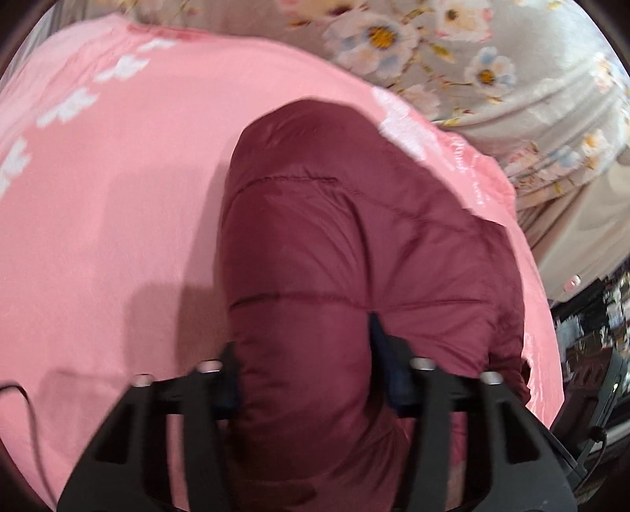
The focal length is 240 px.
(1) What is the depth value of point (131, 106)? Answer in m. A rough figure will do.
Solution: Somewhere near 0.21 m.
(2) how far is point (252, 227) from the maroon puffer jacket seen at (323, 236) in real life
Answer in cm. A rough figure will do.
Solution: That's roughly 3 cm.
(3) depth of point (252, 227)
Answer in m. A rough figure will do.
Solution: The camera is 0.10 m from point (252, 227).
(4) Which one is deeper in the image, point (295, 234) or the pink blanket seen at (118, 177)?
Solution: The pink blanket seen at (118, 177) is further away.
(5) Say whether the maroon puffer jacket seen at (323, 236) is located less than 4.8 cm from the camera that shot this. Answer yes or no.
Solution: No
